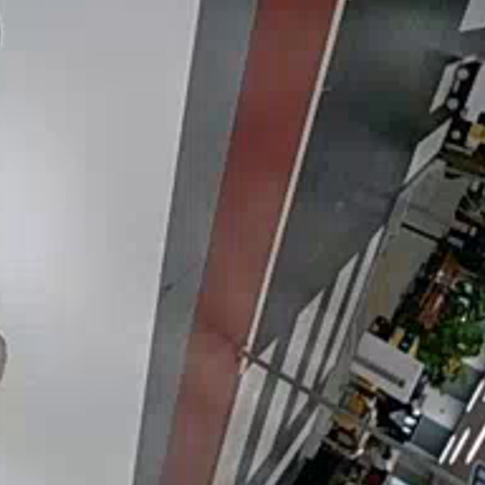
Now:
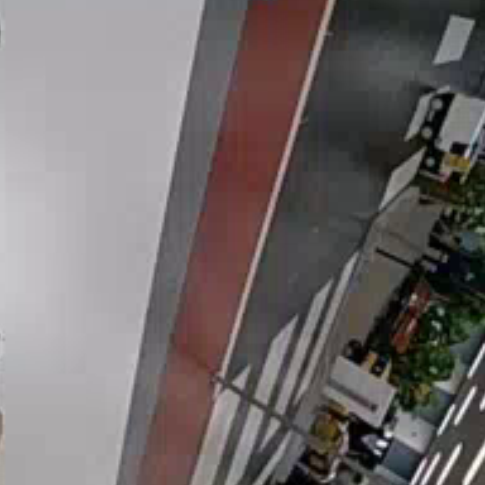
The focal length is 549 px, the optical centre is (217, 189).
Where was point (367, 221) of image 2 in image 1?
[391, 195]
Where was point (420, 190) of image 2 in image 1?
[446, 163]
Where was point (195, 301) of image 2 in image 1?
[219, 276]
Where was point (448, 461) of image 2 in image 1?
[478, 436]
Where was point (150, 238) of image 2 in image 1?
[162, 172]
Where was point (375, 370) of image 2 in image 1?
[402, 346]
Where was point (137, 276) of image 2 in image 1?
[150, 214]
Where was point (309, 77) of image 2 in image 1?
[330, 43]
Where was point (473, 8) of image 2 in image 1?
out of view
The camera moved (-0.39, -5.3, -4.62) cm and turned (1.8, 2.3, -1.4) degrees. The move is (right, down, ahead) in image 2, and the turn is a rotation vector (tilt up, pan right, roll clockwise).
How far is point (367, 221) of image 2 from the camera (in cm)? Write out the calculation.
In image 1: (391, 195)
Lens distortion: small
With the camera's turn undone = (391, 195) rotated by (-1.8, -2.3, 1.4) degrees = (367, 216)
Disparity in y = 216 - 221 = -5 px, too small to triangulate
Estimated depth ~ 621.4 cm
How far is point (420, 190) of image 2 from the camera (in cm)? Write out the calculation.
In image 1: (446, 163)
Lens distortion: small
With the camera's turn undone = (446, 163) rotated by (-1.8, -2.3, 1.4) degrees = (421, 186)
Disparity in y = 186 - 190 = -4 px, too small to triangulate
Estimated depth ~ 840.2 cm
